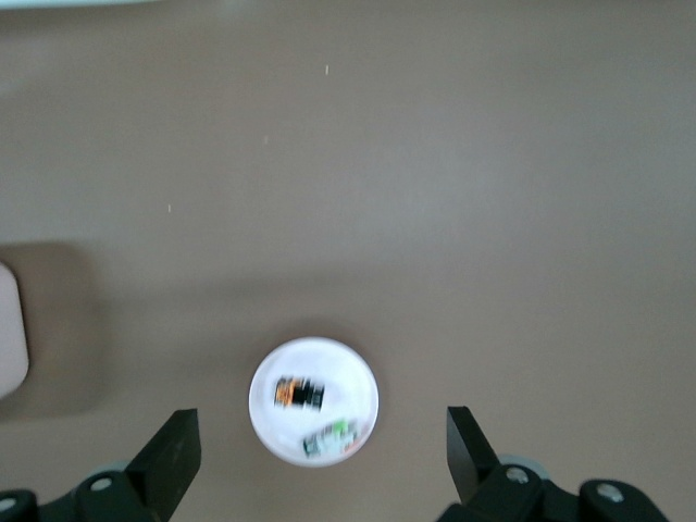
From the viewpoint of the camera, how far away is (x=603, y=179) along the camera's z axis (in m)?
0.59

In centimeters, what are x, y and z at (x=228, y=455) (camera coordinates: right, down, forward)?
(-18.0, 28.4, 61.8)

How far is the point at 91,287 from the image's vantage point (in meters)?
0.60

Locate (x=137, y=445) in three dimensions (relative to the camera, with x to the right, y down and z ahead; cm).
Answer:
(-31.5, 27.0, 61.7)

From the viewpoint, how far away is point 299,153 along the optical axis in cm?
58.9

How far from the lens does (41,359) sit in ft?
2.00

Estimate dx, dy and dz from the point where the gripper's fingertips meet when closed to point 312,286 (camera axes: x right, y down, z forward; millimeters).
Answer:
(-43, -26, 438)

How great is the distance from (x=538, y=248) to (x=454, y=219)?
129 mm

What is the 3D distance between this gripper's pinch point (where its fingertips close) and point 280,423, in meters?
0.49

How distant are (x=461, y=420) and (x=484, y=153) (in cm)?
52.0

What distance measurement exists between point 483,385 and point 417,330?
0.420ft

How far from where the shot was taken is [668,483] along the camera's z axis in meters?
0.62

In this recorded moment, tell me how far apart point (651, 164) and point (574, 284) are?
0.20m

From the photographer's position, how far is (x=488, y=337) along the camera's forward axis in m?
0.61

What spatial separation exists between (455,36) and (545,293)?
15.06 inches

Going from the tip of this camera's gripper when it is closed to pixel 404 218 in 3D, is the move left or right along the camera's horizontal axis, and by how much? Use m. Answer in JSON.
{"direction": "right", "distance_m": 0.086}

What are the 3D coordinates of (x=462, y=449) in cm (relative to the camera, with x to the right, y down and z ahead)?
(3.4, 5.6, 12.6)

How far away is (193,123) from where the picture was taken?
1.922ft

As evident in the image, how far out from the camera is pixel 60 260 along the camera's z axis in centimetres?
59.9

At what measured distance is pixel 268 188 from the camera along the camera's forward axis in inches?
23.32

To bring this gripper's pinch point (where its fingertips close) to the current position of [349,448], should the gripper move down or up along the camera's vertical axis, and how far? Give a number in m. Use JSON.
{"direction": "down", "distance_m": 0.203}

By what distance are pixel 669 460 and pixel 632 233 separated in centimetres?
34.4
